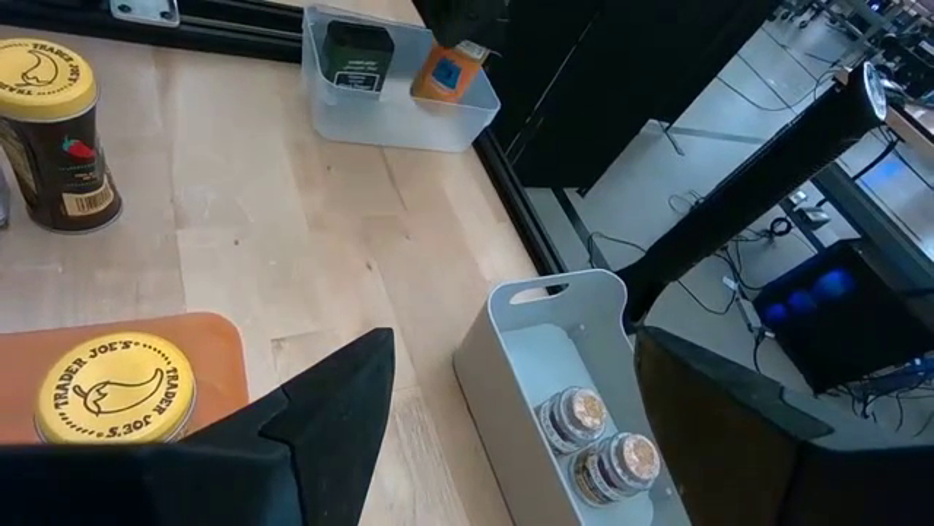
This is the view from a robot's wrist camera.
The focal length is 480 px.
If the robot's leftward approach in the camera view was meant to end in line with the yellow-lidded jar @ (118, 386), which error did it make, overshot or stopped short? Stopped short
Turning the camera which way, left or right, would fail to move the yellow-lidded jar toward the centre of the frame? Right
